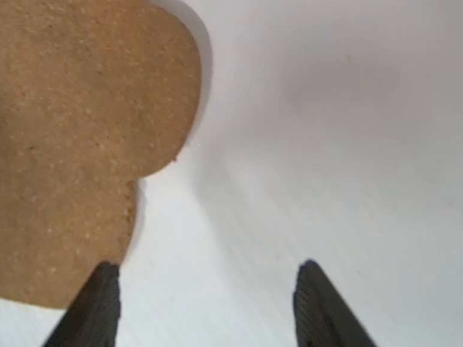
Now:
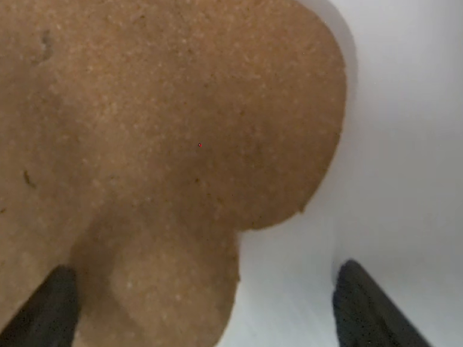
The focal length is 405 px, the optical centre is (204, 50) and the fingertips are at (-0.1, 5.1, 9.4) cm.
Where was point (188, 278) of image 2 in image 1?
[94, 219]
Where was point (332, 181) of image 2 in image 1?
[199, 137]
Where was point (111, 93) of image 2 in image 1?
[29, 84]
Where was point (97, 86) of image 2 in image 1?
[18, 79]
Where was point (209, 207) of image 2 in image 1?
[107, 163]
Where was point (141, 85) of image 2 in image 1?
[51, 76]
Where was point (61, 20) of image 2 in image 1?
out of view
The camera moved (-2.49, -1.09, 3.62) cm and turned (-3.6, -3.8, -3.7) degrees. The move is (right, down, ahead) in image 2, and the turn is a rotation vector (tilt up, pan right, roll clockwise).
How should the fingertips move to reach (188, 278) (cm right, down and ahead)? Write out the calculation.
In image 1: (94, 219)
Lens distortion: small
With the camera's turn undone = (94, 219) rotated by (3.6, 3.8, 3.7) degrees = (115, 181)
Shift in y = 181 - 278 = -97 px
Pixels from centre = 181 - 50 = 131 px
Depth = (focal length * move down - pixels from centre * move ahead) / shift = (405 * (-1.09) - 131 * 3.62) / (-97) = (-441.45 - 474.22) / (-97) = -915.67 / (-97) = 9.4 cm
Right of the camera ≈ -0.4 cm
Down from the camera ≈ 5.0 cm
Offset = (right, down, depth) - fingertips = (-0.4, 5.0, 9.4) - (-0.1, 5.1, 9.4) = (-0.3, -0.1, 0.0) cm
If I closed now, would that point be between the fingertips? yes
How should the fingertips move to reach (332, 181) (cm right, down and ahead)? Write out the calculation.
In image 1: (199, 137)
Lens distortion: small
With the camera's turn undone = (199, 137) rotated by (3.6, 3.8, 3.7) degrees = (221, 111)
Shift in x = 221 - 332 = -111 px
Pixels from centre = 221 - 204 = 17 px
Depth = (focal length * move right - pixels from centre * move ahead) / shift = (405 * (-2.49) - 17 * 3.62) / (-111) = (-1008.45 - 61.54) / (-111) = -1069.99 / (-111) = 9.6 cm
Right of the camera ≈ 3.1 cm
Down from the camera ≈ 2.9 cm
Offset = (right, down, depth) - fingertips = (3.1, 2.9, 9.6) - (-0.1, 5.1, 9.4) = (3.2, -2.2, 0.2) cm
If I closed now, would that point be between the fingertips? no
